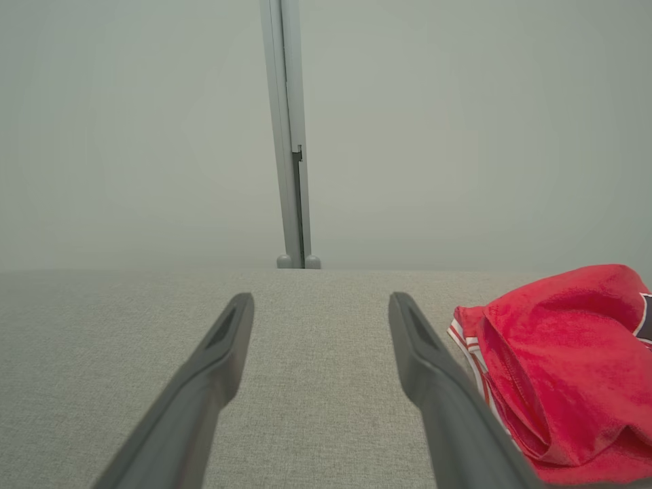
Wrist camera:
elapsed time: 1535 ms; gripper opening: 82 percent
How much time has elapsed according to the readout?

The elapsed time is 1535 ms.

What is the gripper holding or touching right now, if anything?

Nothing, it is empty.

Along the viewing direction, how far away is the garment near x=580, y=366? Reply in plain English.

Relative to the camera, the garment near x=580, y=366 sits at a depth of 9.5 inches.

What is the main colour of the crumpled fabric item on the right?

The crumpled fabric item is mainly red.

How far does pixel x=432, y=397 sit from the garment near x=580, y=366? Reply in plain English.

The 3D distance between the garment near x=580, y=366 and pixel x=432, y=397 comes to 9.5 inches.

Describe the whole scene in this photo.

Two grey gripper fingers reach over a flat, fabric-like grey surface with a crumpled cloth item lying at the right. Behind the surface is a plain pale backdrop with a metal-looking upright strip near the middle.

